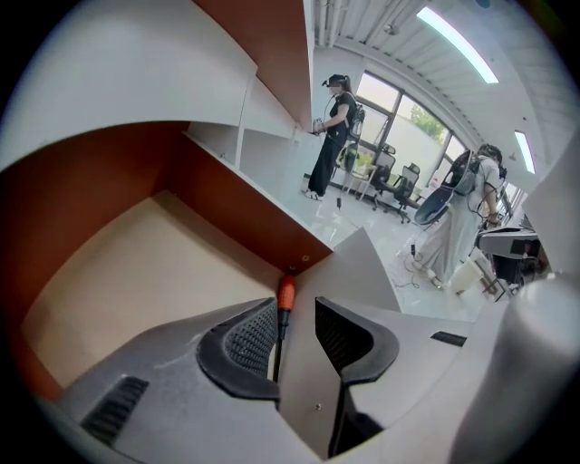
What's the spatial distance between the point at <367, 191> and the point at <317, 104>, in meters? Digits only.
1.94

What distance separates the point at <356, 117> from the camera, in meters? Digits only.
1.17

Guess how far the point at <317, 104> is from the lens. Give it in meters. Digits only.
1.86

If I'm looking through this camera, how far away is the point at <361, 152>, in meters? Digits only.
2.61

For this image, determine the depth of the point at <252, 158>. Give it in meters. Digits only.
0.62

